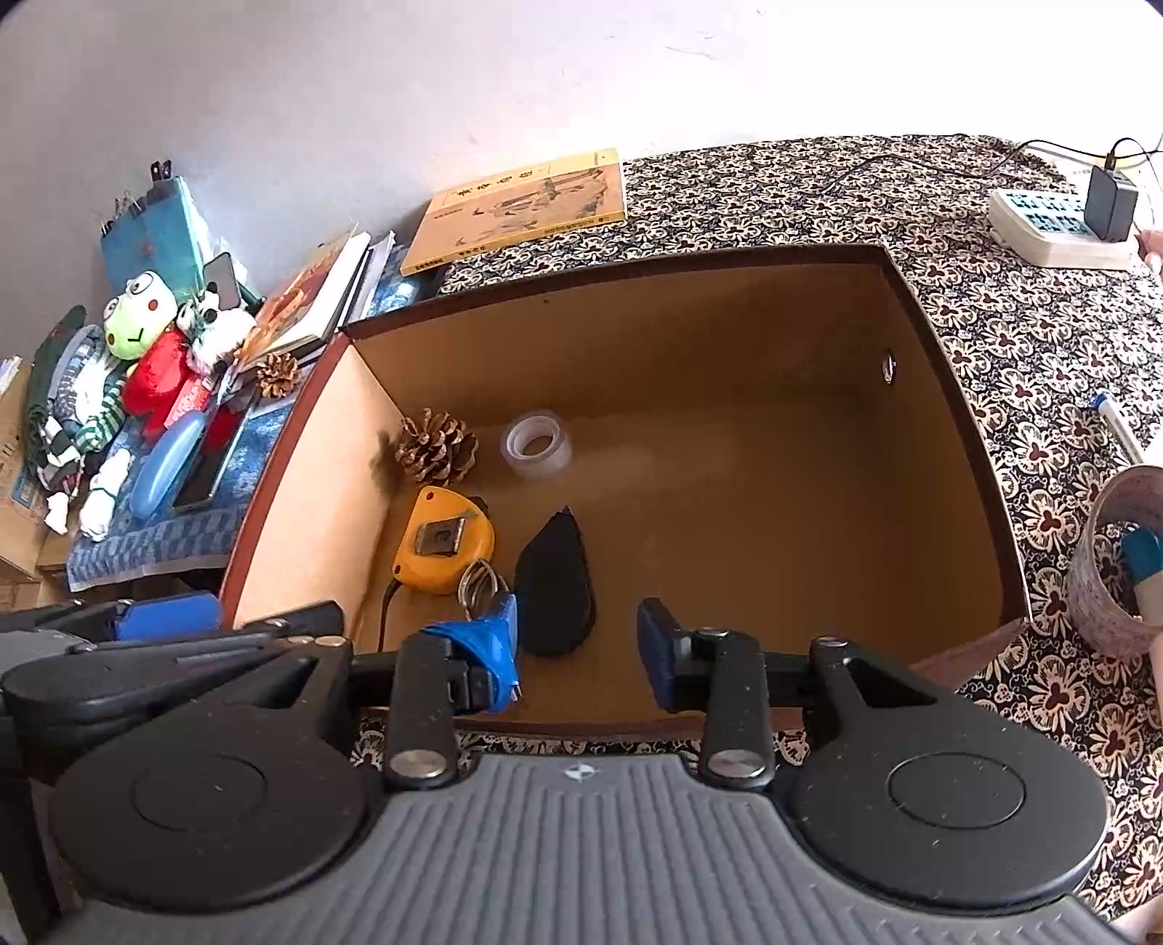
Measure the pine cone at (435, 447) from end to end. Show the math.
Real size ≈ 4.8 cm
Endpoints: (428, 483), (444, 412)
Apparent size = √((444 - 428)² + (483 - 412)²) = 73 px
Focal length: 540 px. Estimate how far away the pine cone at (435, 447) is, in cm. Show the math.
Depth = focal length · real size / apparent size = 540 · 4.8 / 73 = 35.5 cm
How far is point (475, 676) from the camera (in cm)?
9.2
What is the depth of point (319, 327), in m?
0.53
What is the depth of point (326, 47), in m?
0.46
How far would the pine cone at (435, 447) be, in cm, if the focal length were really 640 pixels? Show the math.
Depth = focal length · real size / apparent size = 640 · 4.8 / 73 = 42.1 cm
